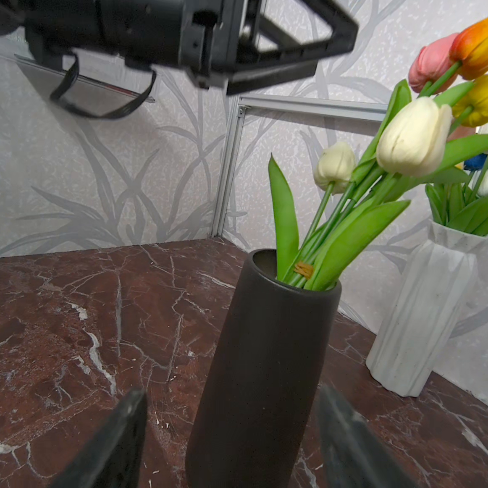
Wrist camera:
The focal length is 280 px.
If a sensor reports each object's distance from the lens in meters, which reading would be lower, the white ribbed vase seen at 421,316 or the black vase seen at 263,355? The black vase
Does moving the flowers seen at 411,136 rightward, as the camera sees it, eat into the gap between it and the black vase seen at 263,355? No
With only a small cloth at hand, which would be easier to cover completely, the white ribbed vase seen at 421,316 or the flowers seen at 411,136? The flowers
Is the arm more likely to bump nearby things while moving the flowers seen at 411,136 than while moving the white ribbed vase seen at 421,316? No
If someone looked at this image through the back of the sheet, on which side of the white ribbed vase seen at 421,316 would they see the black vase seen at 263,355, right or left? Right
